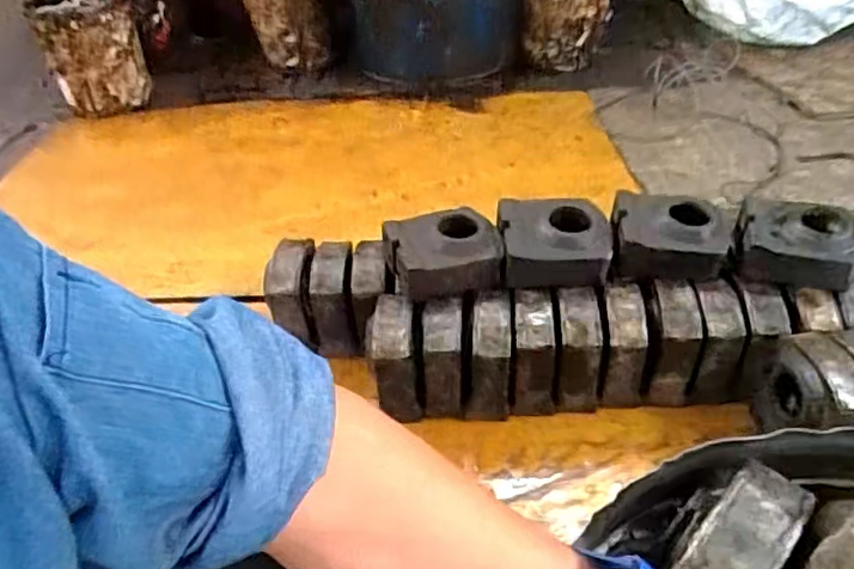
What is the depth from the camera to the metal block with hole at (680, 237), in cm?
116.8
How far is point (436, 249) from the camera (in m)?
1.134
